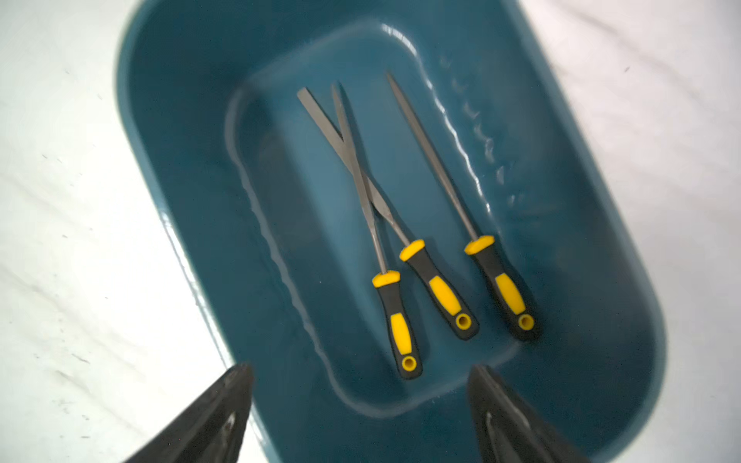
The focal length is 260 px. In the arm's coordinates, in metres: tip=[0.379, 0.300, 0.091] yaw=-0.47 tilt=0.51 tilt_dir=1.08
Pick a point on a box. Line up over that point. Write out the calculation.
Box: pixel (180, 201)
Where the gripper would land: (362, 323)
Gap right in the image ~ -0.081 m
Gap up in the image ~ 0.063 m
Image right, in the arm's axes = (cos(yaw), sin(yaw)) = (cos(-0.47), sin(-0.47)) = (0.892, -0.453)
Image up, in the arm's axes = (-sin(yaw), cos(yaw)) = (0.453, 0.892)
Move = gap right * image right + gap up * image up = -0.081 * (0.892, -0.453) + 0.063 * (0.453, 0.892) = (-0.044, 0.093) m
Goal = tip + move = (0.379, 0.300) + (-0.044, 0.093) = (0.335, 0.393) m
Length of the move = sqrt((-0.044)**2 + 0.093**2) = 0.103 m
Lined up to begin with (within 0.02 m)? 0.103 >= 0.02, so no
